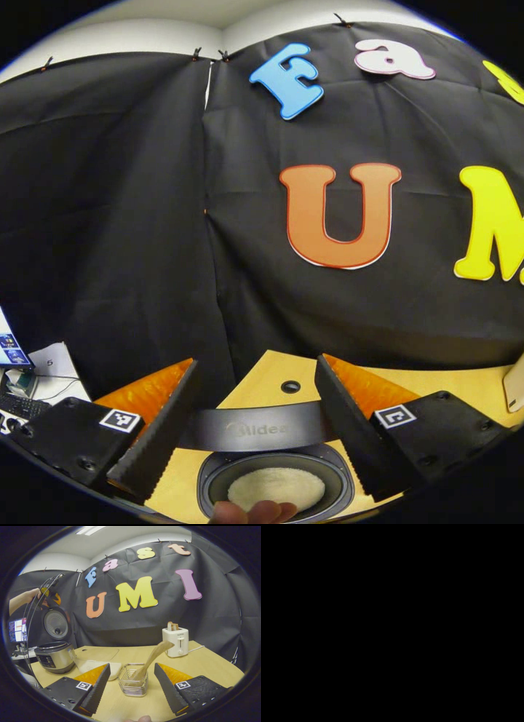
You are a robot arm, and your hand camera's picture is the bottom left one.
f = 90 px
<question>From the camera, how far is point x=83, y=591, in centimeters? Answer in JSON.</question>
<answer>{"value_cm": 106.1}</answer>
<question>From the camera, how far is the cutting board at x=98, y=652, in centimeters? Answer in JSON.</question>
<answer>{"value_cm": 67.7}</answer>
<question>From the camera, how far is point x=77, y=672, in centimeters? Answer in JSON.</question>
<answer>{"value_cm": 33.0}</answer>
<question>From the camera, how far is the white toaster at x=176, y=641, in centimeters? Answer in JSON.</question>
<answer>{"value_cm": 41.4}</answer>
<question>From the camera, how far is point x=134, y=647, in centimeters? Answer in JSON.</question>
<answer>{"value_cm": 75.0}</answer>
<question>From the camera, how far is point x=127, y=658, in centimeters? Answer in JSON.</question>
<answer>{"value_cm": 51.8}</answer>
